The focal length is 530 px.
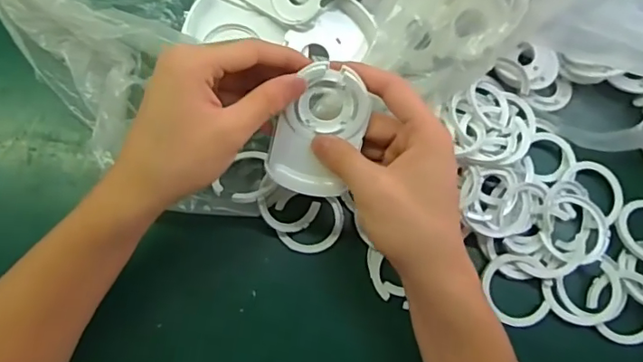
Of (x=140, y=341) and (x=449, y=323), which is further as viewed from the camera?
(x=140, y=341)

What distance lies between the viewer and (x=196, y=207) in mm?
368

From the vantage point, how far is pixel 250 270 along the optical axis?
0.385 metres

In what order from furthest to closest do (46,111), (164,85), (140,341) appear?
(46,111) > (140,341) > (164,85)

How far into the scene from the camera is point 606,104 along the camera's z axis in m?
0.448

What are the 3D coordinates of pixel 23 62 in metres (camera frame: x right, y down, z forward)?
(-0.236, -0.093, 0.402)

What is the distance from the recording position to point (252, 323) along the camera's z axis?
0.380 m

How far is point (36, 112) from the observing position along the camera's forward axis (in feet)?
1.308

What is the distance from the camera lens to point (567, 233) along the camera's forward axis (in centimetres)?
41.2

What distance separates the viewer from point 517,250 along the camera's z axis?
0.394 m

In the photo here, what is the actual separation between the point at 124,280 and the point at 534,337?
0.298 metres

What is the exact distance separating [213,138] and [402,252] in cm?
12.5

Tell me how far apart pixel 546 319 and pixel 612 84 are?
0.653 ft

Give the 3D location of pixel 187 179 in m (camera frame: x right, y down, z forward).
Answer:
(-0.075, -0.001, 0.294)

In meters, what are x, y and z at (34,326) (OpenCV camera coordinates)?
(-0.163, 0.083, 0.296)

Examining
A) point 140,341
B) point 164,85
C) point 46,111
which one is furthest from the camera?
point 46,111

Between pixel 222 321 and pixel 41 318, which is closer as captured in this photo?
pixel 41 318

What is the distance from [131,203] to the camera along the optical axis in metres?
0.286

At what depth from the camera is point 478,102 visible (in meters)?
0.422

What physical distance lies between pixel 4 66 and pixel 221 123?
23.3 cm

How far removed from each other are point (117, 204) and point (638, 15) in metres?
0.359

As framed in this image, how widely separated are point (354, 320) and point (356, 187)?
0.403 feet

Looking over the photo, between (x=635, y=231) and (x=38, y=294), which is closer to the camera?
(x=38, y=294)
